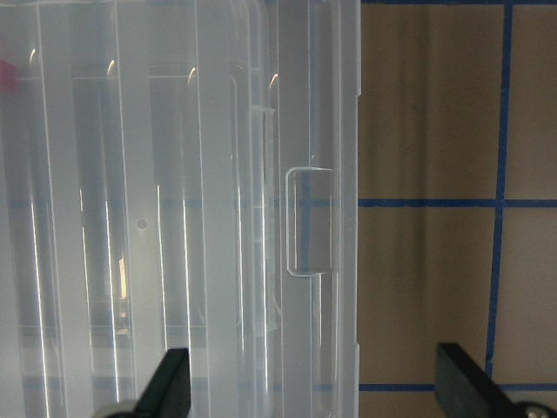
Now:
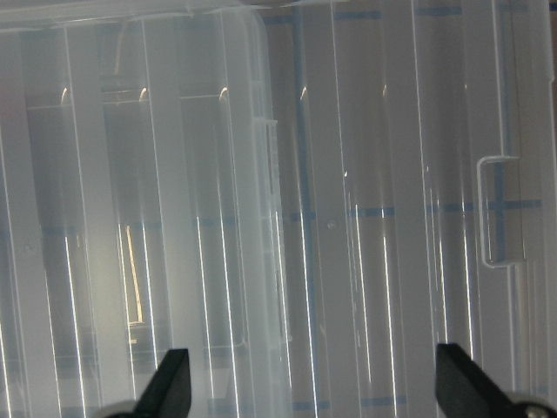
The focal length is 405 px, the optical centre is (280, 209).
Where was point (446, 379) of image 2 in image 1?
on the gripper
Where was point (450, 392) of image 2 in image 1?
on the gripper
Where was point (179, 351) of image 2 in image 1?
on the gripper
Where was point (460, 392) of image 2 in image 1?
on the gripper
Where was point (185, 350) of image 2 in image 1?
on the gripper
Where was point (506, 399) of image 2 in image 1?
on the gripper
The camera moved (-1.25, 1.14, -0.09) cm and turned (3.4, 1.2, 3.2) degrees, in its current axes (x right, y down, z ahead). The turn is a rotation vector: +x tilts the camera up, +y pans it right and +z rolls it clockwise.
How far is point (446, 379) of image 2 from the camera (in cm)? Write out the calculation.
Same point in image 1: it moves with the camera, so can't triangulate
Estimated depth ≈ 13.5 cm
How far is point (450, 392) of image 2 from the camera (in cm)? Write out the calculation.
Same point in image 1: it moves with the camera, so can't triangulate
Estimated depth ≈ 13.3 cm
